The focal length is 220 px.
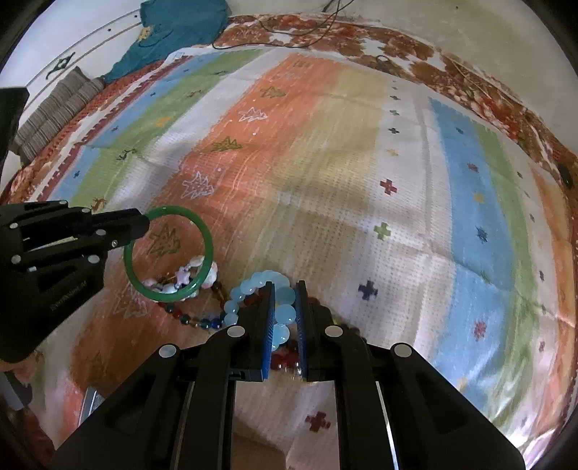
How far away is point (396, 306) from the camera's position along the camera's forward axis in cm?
16.1

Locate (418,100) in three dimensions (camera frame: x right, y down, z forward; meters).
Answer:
(0.254, -0.266, 0.318)

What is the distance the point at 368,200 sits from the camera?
0.673 feet

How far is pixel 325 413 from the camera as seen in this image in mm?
128

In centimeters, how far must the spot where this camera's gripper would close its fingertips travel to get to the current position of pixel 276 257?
5.9

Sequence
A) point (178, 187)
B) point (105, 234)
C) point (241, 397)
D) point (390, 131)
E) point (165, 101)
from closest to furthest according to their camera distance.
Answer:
point (105, 234), point (241, 397), point (178, 187), point (390, 131), point (165, 101)

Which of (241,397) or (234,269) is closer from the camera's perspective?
(241,397)

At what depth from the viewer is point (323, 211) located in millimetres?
200

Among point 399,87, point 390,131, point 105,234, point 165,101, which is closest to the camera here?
point 105,234

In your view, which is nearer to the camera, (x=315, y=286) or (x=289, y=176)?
(x=315, y=286)

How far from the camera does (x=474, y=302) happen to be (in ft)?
0.519

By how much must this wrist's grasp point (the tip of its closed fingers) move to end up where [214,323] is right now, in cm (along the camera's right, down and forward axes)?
(-6.0, 3.2, 3.0)

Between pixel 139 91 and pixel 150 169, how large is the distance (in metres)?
0.344

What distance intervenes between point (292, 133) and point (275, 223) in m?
0.127

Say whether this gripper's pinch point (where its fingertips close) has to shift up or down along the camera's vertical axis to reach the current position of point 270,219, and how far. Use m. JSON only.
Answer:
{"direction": "up", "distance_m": 0.052}

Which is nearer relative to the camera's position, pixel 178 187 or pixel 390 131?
pixel 178 187

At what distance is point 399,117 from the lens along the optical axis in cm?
27.7

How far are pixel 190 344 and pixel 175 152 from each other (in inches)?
8.69

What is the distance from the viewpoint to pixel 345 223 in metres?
0.194

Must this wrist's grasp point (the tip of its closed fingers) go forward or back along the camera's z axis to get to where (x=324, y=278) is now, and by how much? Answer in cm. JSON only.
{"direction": "forward", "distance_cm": 4.6}

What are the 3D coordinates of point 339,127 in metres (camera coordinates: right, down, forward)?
(0.066, -0.141, 0.257)

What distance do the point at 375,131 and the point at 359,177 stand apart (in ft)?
0.317

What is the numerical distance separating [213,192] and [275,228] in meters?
0.076

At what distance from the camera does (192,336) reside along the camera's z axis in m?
0.156

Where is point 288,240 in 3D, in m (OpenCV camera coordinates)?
(0.000, 0.003, 0.190)

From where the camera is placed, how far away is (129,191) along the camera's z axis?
212mm

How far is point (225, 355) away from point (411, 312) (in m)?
0.158
